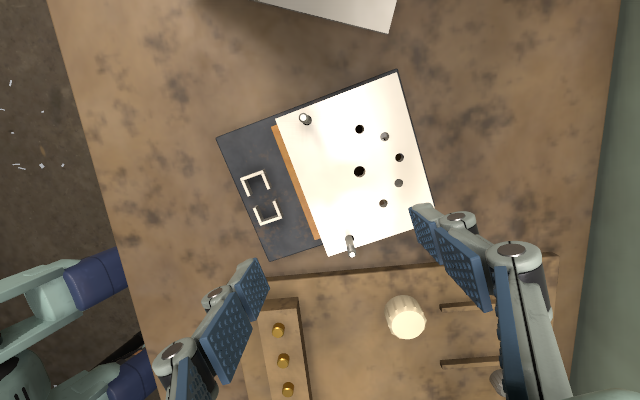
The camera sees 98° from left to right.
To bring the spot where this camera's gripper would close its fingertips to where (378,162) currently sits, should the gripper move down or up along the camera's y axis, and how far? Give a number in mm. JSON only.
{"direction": "up", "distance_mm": 64}

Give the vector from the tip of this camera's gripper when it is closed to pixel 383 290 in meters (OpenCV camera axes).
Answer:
(0.055, 0.058, 0.121)

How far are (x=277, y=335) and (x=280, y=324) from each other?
0.010 meters

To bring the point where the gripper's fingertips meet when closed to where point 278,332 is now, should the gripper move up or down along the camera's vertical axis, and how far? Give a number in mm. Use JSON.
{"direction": "down", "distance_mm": 93}

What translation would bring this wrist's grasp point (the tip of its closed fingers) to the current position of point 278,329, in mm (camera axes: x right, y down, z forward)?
(-50, 89, 102)

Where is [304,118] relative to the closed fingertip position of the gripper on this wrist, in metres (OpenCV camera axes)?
(-0.020, -0.087, 0.011)

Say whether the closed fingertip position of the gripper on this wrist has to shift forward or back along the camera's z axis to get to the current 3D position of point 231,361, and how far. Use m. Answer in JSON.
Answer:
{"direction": "back", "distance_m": 0.045}

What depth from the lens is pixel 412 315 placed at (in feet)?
0.882

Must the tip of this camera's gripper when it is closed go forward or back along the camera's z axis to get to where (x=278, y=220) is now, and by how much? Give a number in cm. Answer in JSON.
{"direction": "forward", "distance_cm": 10.9}

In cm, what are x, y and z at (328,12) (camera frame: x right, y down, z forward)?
(0.7, -15.9, 23.7)

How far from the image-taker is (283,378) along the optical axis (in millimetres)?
291

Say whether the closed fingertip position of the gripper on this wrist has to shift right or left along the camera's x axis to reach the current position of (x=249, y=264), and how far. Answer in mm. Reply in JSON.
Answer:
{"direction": "left", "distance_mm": 54}

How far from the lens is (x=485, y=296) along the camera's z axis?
104mm

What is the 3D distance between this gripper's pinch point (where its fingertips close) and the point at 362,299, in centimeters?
14.6

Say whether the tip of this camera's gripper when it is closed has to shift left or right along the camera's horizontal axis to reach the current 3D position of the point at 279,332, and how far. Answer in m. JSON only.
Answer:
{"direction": "left", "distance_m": 0.049}

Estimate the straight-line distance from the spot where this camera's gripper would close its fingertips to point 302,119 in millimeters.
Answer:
90

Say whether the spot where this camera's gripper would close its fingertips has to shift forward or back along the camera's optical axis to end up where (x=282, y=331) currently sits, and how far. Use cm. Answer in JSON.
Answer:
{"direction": "forward", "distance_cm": 10.2}

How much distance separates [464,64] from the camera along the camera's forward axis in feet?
0.811
